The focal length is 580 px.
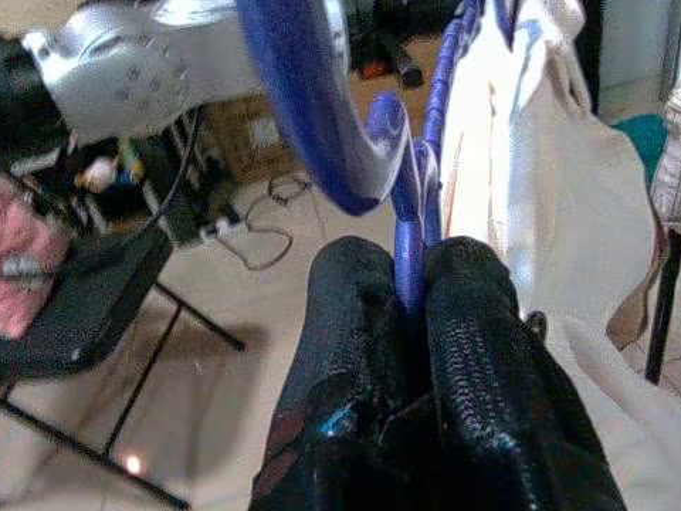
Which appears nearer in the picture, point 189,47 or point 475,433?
point 475,433

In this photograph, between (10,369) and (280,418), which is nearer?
(280,418)

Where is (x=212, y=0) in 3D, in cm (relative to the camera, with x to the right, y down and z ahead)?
(-6.0, -12.1, 26.9)

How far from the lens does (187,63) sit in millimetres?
271

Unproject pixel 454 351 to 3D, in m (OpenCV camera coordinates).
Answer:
(0.013, 0.011, 0.065)

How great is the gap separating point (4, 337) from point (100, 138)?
86.5cm

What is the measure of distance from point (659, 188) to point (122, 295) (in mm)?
860

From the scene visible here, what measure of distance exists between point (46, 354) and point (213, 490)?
0.419m

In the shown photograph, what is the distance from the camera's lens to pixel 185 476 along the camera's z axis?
1.181 m

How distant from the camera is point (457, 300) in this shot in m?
0.072

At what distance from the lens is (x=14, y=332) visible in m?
1.003

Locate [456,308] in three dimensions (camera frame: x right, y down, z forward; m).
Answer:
(0.014, 0.007, 0.071)

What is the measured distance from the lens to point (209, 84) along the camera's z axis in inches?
11.06

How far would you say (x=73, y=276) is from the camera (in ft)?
3.672

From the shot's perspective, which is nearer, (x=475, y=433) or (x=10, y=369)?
(x=475, y=433)

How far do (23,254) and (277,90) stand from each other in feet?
3.737

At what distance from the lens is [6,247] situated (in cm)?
102.9

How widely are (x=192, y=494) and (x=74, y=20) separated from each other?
1057mm

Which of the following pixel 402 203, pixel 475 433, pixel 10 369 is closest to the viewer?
pixel 475 433

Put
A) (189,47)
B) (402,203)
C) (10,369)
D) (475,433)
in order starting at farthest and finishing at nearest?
(10,369), (189,47), (402,203), (475,433)

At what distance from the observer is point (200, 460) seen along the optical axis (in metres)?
1.203

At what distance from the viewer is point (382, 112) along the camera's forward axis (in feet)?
0.267

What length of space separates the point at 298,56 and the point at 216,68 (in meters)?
0.237
